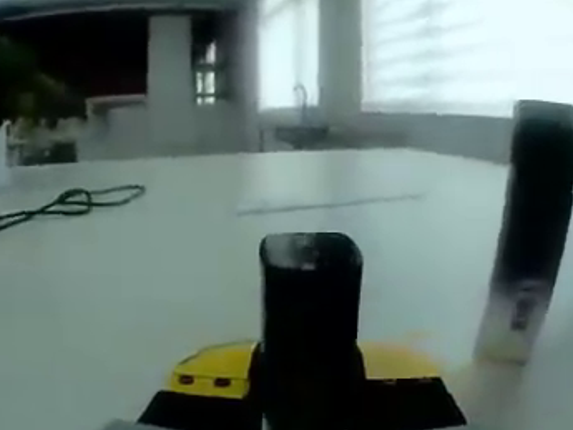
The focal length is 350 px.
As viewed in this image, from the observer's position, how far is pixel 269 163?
78.5cm

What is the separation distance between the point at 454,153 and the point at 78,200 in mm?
1532

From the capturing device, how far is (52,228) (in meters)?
0.346

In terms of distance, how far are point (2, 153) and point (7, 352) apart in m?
0.578

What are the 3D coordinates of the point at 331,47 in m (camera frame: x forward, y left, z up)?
(2.330, -0.325, 1.207)

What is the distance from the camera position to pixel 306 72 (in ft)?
8.871

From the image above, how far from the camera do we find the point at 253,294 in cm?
22.6

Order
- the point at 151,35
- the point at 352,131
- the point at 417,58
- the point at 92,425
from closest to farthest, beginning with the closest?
1. the point at 92,425
2. the point at 417,58
3. the point at 352,131
4. the point at 151,35

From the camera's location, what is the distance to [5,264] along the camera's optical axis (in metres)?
0.244

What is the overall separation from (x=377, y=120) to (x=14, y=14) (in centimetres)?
370.9

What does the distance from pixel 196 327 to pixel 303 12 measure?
3.027 metres

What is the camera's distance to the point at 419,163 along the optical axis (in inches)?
30.69

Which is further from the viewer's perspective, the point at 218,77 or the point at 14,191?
the point at 218,77

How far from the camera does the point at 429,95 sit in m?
1.578

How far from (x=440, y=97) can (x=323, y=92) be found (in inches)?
46.62

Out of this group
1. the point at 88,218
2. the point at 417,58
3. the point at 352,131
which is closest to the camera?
the point at 88,218

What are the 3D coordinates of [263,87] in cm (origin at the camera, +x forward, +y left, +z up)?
(356.3, 24.9, 135.2)

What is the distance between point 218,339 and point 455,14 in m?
1.690

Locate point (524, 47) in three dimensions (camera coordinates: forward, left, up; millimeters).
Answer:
(1008, -912, 624)

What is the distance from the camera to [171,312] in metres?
0.201

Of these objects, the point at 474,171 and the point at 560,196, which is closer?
the point at 560,196

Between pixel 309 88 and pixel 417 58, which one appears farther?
pixel 309 88

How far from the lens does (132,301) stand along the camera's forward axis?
212mm
